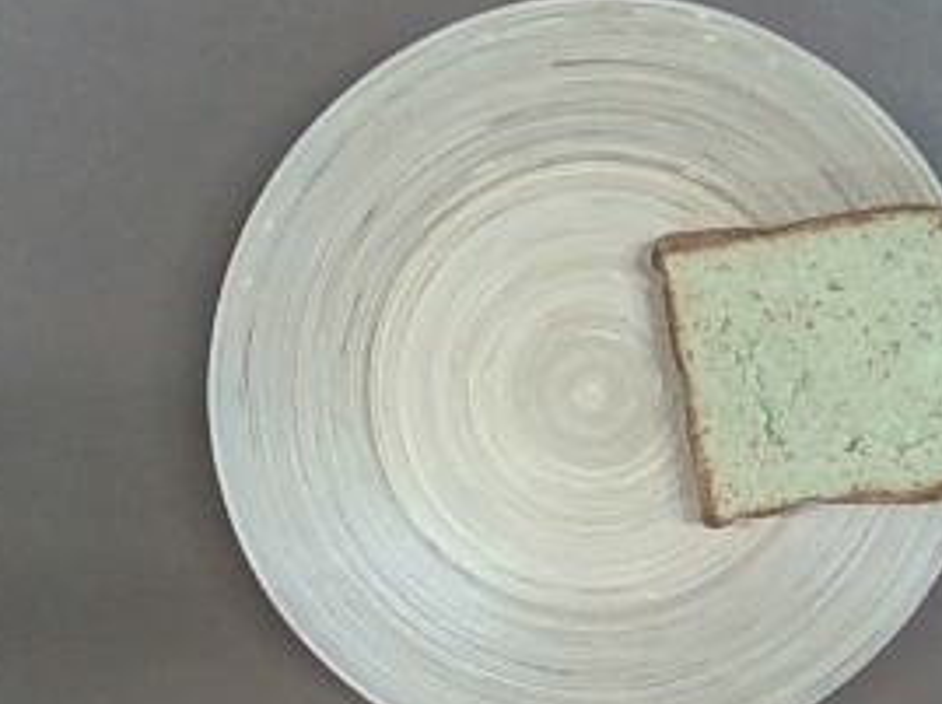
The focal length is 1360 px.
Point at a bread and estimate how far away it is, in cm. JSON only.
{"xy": [873, 355], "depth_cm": 50.3}
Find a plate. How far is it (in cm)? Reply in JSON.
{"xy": [446, 390], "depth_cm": 54.8}
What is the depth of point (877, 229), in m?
0.494
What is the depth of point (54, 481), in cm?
56.5
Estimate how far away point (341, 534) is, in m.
0.543
